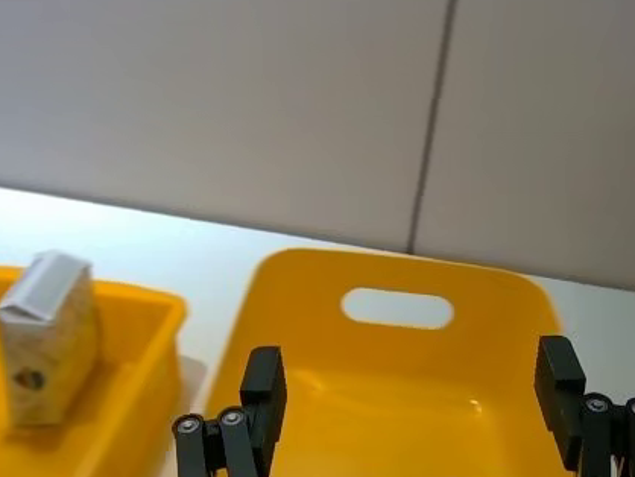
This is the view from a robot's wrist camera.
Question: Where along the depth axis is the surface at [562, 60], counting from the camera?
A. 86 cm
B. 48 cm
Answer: B

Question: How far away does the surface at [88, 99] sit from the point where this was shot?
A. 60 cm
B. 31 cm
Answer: A

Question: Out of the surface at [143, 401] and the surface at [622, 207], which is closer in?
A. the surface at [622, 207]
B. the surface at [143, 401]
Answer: B

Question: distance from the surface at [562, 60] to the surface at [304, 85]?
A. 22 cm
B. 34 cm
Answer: A

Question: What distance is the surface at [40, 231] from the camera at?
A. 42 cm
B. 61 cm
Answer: B

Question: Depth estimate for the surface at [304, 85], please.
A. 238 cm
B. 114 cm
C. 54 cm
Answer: C

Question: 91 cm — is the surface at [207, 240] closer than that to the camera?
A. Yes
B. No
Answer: A

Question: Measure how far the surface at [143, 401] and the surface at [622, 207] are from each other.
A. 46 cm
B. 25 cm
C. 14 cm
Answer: A

